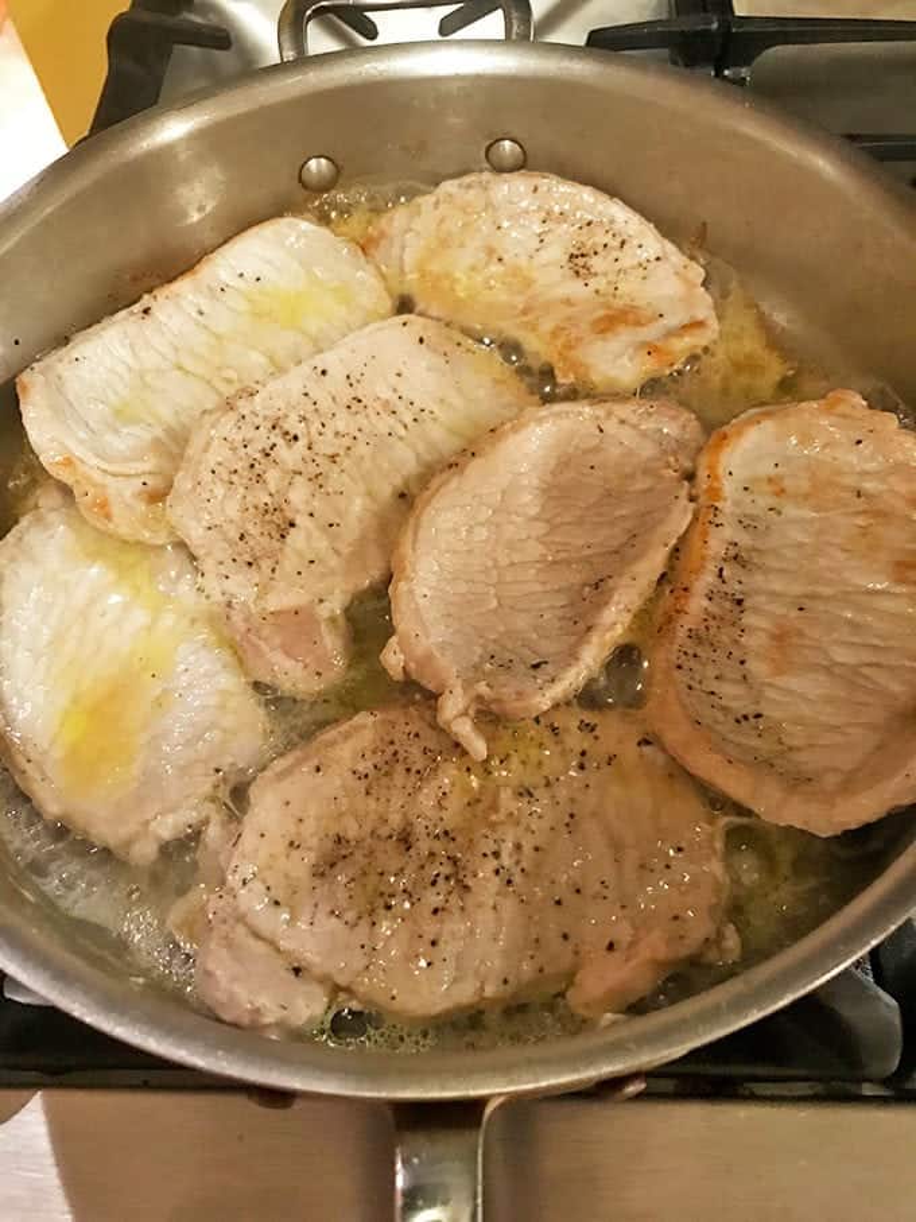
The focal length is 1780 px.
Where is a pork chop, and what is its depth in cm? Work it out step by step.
Position in the image: (480, 864)
Edges: (233, 860), (722, 868)
Size in pixels = √((722 − 233)² + (868 − 860)²) = 489 px
True size ≈ 12.8 cm
Distance from the camera = focal length × true size / size in pixels = 1780 × 12.8 / 489 = 46.6 cm
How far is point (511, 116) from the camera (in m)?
0.556
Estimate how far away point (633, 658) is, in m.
0.508
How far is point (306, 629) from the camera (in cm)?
49.8
